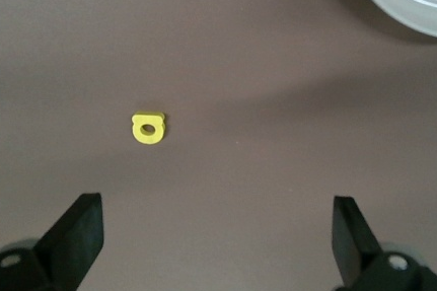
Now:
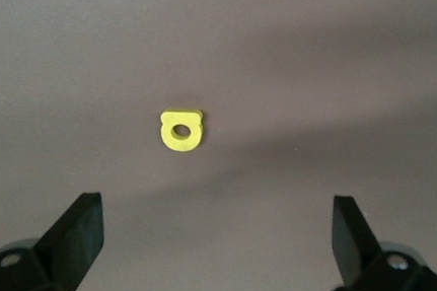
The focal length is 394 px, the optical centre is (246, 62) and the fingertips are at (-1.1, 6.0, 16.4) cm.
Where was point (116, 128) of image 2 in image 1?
[97, 125]
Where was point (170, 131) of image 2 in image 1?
[140, 129]
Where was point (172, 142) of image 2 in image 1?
[141, 137]
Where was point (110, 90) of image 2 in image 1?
[91, 97]
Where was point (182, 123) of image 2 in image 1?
[149, 123]
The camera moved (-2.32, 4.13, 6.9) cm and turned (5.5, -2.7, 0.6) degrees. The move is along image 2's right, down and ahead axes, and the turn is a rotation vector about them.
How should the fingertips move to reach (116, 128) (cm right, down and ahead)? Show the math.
Same point in image 1: (97, 125)
Lens distortion: small
With the camera's turn undone = (97, 125) rotated by (-5.5, 2.7, -0.6) degrees = (116, 165)
Parallax in y = 165 - 128 = 37 px
Pixels from centre = 165 - 62 = 103 px
Depth = (focal length * move down - pixels from centre * move ahead) / parallax = (394 * 4.13 - 103 * 6.9) / 37 = (1627.22 - 710.7) / 37 = 916.52 / 37 = 24.8 cm
Right of the camera = (x - centre x) * depth / focal length = (116 - 246) * 24.8 / 394 = -8.2 cm
Down from the camera = (y - centre y) * depth / focal length = (128 - 62) * 24.8 / 394 = 4.2 cm
From the fingertips = (right, down, depth) - fingertips = (-8.2, 4.2, 24.8) - (-1.1, 6.0, 16.4) = (-7.1, -1.8, 8.4) cm
Would closing now pinch that exact spot? no
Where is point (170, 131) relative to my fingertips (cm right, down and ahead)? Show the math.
Same point in image 1: (140, 129)
Lens distortion: small
With the camera's turn undone = (140, 129) rotated by (-5.5, 2.7, -0.6) degrees = (159, 169)
Parallax in y = 169 - 131 = 38 px
Pixels from centre = 169 - 62 = 107 px
Depth = (focal length * move down - pixels from centre * move ahead) / parallax = (394 * 4.13 - 107 * 6.9) / 38 = (1627.22 - 738.3) / 38 = 888.92 / 38 = 23.4 cm
Right of the camera = (x - centre x) * depth / focal length = (170 - 246) * 23.4 / 394 = -4.5 cm
Down from the camera = (y - centre y) * depth / focal length = (131 - 62) * 23.4 / 394 = 4.1 cm
From the fingertips = (right, down, depth) - fingertips = (-4.5, 4.1, 23.4) - (-1.1, 6.0, 16.4) = (-3.4, -1.9, 7.0) cm
Would closing now pinch that exact spot? no
